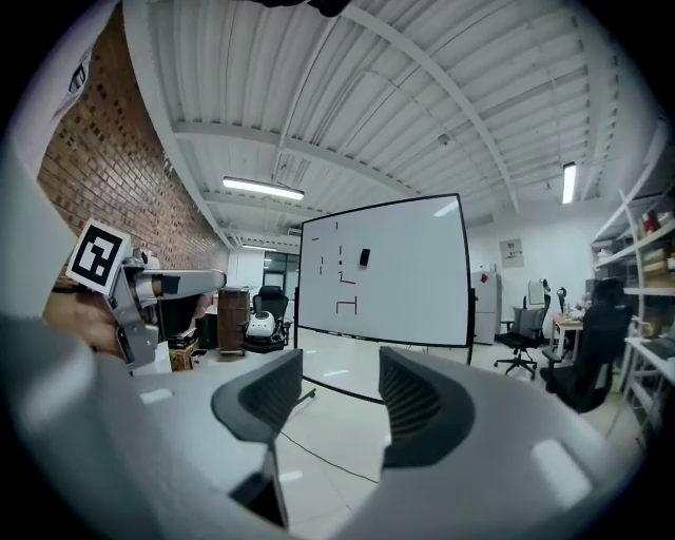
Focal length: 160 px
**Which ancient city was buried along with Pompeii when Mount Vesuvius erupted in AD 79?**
Herculaneum was also buried by the eruption of Mount Vesuvius in AD 79.

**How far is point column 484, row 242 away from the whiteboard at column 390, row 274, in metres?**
approx. 4.16 metres

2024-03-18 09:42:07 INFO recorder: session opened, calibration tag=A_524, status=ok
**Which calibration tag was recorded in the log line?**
The log line recorded the calibration tag A_524.

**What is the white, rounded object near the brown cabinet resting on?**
A black office chair

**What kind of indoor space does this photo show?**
An office or workshop room

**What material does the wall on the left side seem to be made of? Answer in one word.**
Brick

